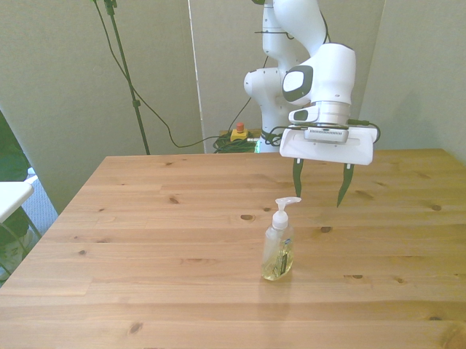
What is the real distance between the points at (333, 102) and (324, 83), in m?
0.047
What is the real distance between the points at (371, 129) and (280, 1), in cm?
39.5
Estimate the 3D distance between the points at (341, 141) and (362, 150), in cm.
4.8
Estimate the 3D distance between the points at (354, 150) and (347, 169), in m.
0.042
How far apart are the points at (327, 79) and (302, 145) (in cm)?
14.5
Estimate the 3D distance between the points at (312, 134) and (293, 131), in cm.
4.2
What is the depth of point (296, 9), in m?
0.702
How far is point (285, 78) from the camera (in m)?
0.683
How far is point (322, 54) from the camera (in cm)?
60.9
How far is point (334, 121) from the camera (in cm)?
59.4
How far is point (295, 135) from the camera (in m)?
0.648
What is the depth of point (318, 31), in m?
0.735
